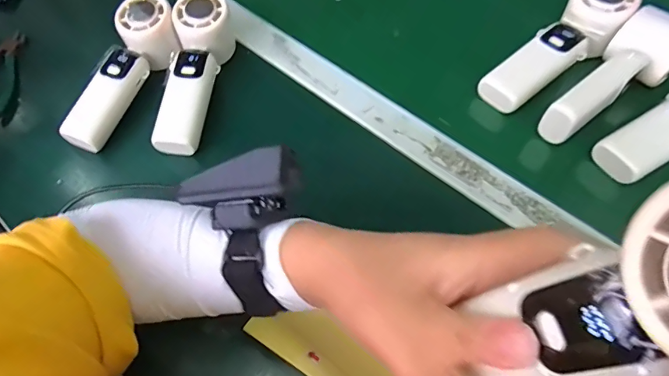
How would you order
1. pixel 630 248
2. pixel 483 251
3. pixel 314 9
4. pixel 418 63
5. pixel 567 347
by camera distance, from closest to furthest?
pixel 630 248 < pixel 567 347 < pixel 483 251 < pixel 314 9 < pixel 418 63

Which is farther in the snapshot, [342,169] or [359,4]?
[359,4]

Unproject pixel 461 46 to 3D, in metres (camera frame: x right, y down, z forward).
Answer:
(0.207, -0.235, 0.826)

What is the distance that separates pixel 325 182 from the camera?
22.91 inches

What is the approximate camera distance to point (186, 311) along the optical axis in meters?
0.289

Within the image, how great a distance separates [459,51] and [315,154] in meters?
0.400

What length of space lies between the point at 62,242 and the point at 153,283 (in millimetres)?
57

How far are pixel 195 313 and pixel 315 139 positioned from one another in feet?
1.004

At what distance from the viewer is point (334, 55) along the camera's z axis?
0.800 meters

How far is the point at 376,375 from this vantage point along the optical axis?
320 millimetres

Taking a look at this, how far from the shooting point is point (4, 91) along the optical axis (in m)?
0.442

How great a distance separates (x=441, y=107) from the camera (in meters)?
0.856

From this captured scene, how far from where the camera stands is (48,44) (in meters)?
0.540

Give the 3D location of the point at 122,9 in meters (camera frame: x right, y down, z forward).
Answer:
(-0.210, -0.176, 0.441)

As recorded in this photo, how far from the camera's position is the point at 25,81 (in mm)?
469

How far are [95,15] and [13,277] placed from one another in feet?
1.753

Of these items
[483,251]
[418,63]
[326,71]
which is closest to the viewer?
[483,251]

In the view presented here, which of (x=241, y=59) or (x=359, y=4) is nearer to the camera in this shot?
(x=241, y=59)

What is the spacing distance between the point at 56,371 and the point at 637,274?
0.760ft

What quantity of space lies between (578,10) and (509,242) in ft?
1.209

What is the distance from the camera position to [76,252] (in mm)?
244

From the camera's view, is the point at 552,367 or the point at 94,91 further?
the point at 94,91

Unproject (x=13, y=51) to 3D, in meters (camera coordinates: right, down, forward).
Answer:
(-0.353, -0.152, 0.474)
